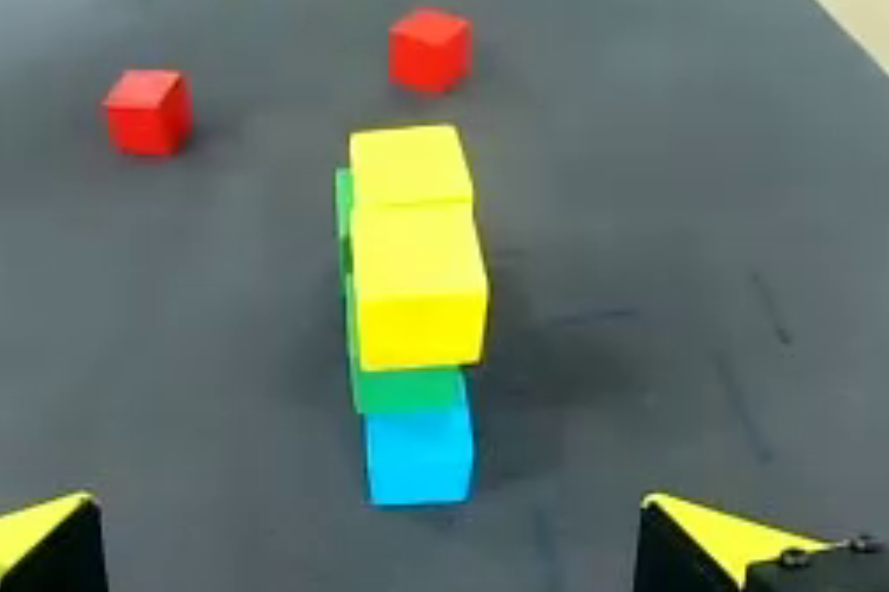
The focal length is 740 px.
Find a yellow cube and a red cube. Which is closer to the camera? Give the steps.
Yellow cube: pixel (418, 257), depth ~ 17.4 cm
Red cube: pixel (432, 47), depth ~ 35.3 cm
Compare the depths: 17.4 < 35.3
Closer: yellow cube
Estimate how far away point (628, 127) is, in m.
0.349
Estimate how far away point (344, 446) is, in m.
0.235
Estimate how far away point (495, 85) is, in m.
0.375
